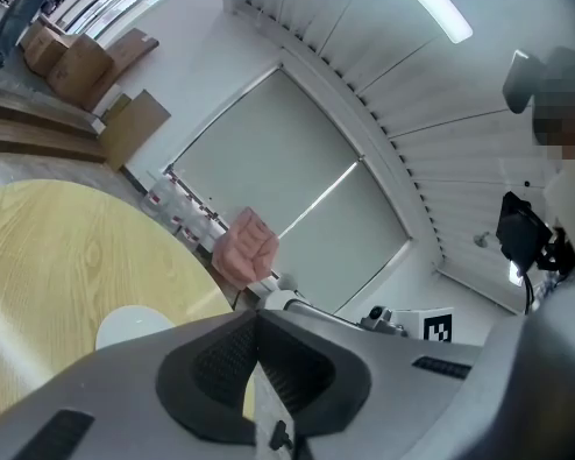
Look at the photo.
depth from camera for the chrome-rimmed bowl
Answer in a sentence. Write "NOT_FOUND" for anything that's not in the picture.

NOT_FOUND

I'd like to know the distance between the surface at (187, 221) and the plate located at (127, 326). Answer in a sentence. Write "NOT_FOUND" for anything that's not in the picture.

That's roughly 176 cm.

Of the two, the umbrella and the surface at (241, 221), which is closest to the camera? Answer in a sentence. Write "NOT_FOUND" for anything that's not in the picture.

NOT_FOUND

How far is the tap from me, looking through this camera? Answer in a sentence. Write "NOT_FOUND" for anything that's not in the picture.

NOT_FOUND

